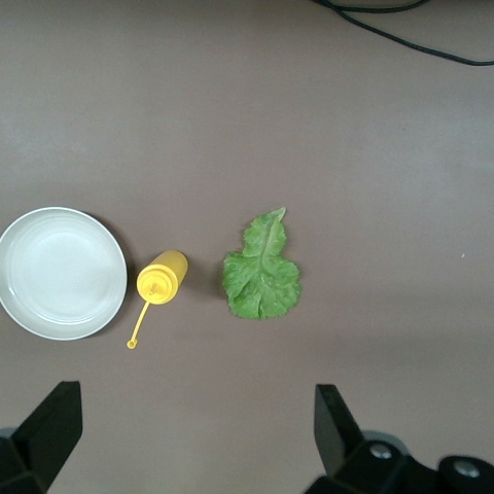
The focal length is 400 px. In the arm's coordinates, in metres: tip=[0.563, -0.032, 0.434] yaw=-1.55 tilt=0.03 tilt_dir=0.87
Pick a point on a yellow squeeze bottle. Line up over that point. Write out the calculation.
Yellow squeeze bottle: pixel (160, 278)
Where the gripper would land: (224, 261)
Gap right in the image ≈ -0.069 m
Gap up in the image ≈ -0.001 m
Image right, in the arm's axes = (cos(yaw), sin(yaw)) = (cos(-1.55), sin(-1.55)) = (0.021, -1.000)
Image up, in the arm's axes = (-sin(yaw), cos(yaw)) = (1.000, 0.021)
Move = gap right * image right + gap up * image up = -0.069 * (0.021, -1.000) + (-0.001) * (1.000, 0.021) = (-0.002, 0.069) m
Target = tip + move = (0.563, -0.032) + (-0.002, 0.069) = (0.561, 0.037) m
Length of the move = sqrt((-0.002)^2 + 0.069^2) = 0.069 m
Lined up before the move (within 0.02 m)? 0.069 >= 0.02, so no
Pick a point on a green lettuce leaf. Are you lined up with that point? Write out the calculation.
Green lettuce leaf: pixel (260, 280)
Where the gripper would land: (224, 261)
Gap right in the image ≈ 0.054 m
Gap up in the image ≈ -0.028 m
Image right, in the arm's axes = (cos(yaw), sin(yaw)) = (cos(-1.55), sin(-1.55)) = (0.021, -1.000)
Image up, in the arm's axes = (-sin(yaw), cos(yaw)) = (1.000, 0.021)
Move = gap right * image right + gap up * image up = 0.054 * (0.021, -1.000) + (-0.028) * (1.000, 0.021) = (-0.027, -0.055) m
Target = tip + move = (0.563, -0.032) + (-0.027, -0.055) = (0.536, -0.087) m
Length of the move = sqrt((-0.027)^2 + (-0.055)^2) = 0.061 m
Lined up (within 0.02 m)? 0.061 >= 0.02, so no
